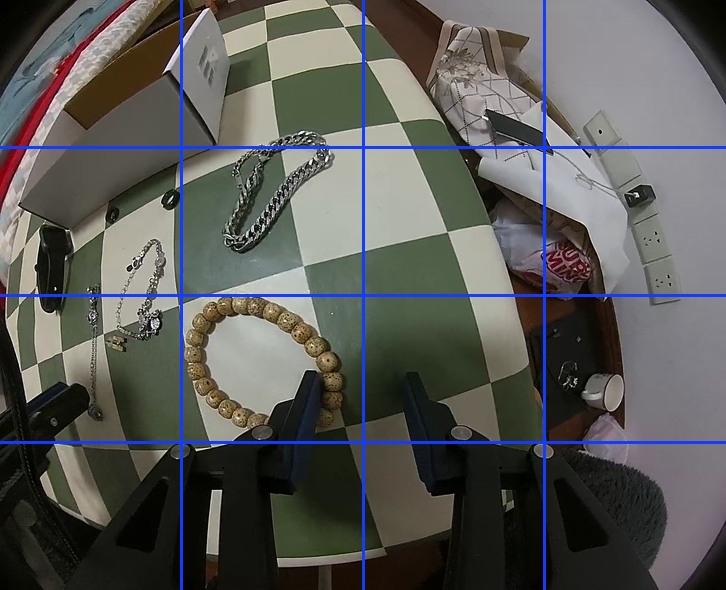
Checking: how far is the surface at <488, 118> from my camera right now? 416 millimetres
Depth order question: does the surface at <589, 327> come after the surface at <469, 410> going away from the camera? yes
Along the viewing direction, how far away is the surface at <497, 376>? 130 millimetres
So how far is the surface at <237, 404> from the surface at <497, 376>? 135 millimetres
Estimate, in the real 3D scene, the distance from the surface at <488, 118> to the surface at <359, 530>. 631 millimetres
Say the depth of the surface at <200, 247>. 138 millimetres
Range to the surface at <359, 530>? 119 millimetres
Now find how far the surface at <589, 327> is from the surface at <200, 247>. 809 millimetres
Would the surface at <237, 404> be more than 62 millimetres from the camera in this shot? yes
